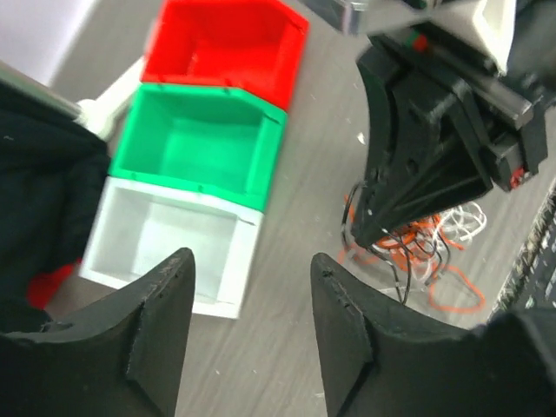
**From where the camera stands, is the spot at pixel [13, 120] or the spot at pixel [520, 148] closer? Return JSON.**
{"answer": "spot at pixel [520, 148]"}

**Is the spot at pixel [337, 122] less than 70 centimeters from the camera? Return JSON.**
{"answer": true}

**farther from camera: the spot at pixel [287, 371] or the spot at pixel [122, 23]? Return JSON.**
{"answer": "spot at pixel [122, 23]"}

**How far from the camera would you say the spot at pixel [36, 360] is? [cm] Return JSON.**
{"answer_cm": 5}

